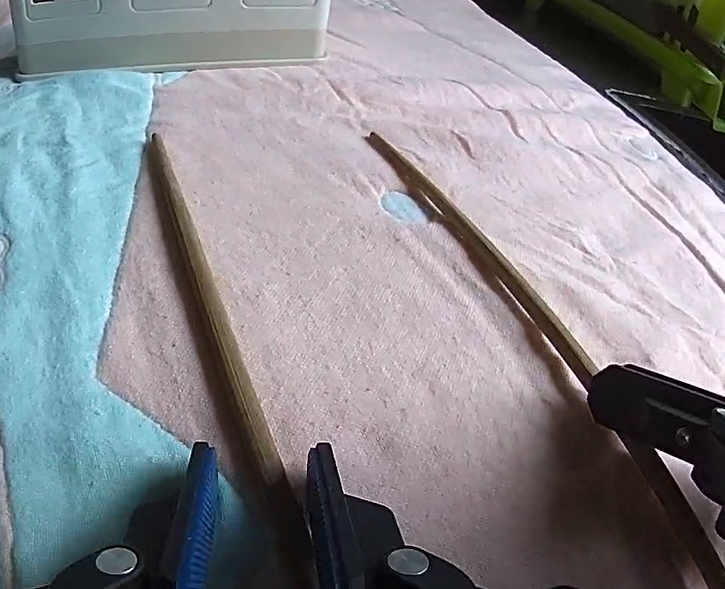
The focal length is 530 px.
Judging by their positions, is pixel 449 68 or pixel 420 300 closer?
pixel 420 300

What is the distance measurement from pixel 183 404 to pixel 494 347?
99 mm

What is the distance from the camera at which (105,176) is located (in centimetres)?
19.4

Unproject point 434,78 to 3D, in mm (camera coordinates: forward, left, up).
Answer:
(317, -50, 135)

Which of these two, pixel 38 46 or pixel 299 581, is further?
pixel 38 46

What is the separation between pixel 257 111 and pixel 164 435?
17.7 centimetres

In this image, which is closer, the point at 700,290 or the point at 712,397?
the point at 712,397

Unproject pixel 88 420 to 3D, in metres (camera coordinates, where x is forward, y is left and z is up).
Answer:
(0.123, 0.071, -0.033)

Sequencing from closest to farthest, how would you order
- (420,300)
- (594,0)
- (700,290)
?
(420,300), (700,290), (594,0)

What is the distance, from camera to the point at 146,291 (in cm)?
15.7

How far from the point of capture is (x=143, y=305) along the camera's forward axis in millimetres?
154

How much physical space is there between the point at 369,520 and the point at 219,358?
0.073m

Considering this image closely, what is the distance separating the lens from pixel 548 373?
0.169m

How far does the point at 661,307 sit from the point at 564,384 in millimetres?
83

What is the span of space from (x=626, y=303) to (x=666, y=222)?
99 millimetres

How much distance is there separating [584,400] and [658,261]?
114 millimetres

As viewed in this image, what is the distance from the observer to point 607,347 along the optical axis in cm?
18.4

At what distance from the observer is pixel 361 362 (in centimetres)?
15.6

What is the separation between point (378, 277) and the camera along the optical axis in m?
0.183

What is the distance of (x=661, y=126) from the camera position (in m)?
0.456

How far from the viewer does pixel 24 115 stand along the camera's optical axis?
218 mm

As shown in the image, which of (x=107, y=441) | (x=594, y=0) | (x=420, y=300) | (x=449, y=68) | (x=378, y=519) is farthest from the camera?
(x=594, y=0)

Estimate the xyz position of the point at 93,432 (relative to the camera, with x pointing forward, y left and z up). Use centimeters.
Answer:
(12.1, 6.8, -3.5)
